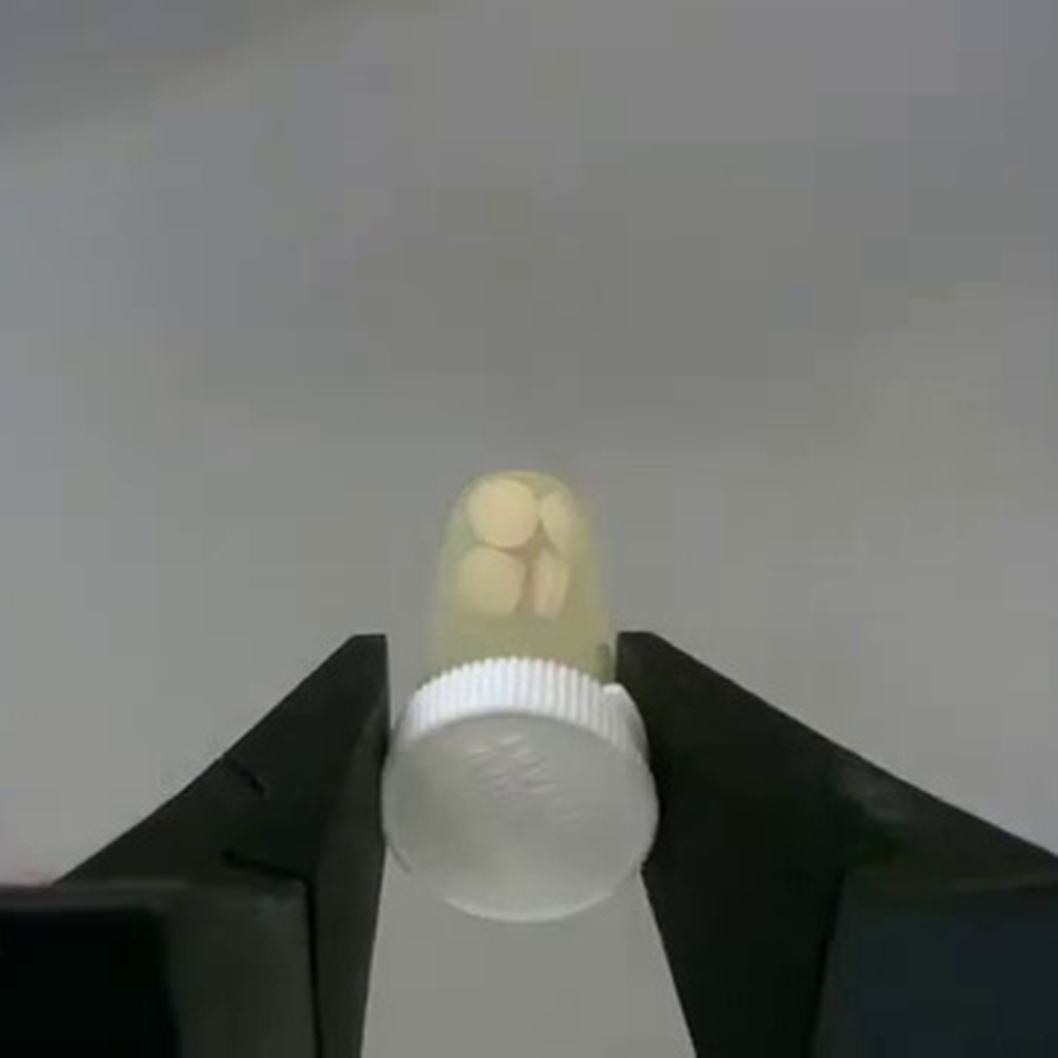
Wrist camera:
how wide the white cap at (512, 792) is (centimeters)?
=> 2.4
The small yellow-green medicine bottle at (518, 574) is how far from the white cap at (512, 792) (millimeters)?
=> 26
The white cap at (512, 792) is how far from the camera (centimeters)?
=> 8.4
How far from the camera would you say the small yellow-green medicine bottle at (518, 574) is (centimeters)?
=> 10.2
